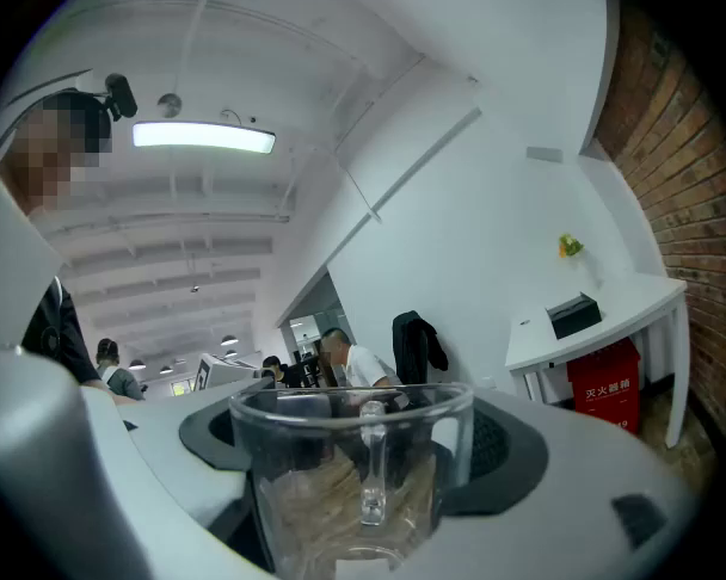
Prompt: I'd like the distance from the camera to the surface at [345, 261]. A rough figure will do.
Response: 2.1 m

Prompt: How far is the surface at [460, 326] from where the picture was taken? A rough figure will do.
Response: 1.3 m

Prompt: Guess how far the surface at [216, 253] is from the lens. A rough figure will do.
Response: 2.7 m

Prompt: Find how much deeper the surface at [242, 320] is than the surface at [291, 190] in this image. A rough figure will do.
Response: 2.8 m

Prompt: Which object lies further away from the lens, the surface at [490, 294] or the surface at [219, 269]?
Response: the surface at [219, 269]

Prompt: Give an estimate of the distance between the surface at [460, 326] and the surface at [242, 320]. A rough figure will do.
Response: 6.3 m

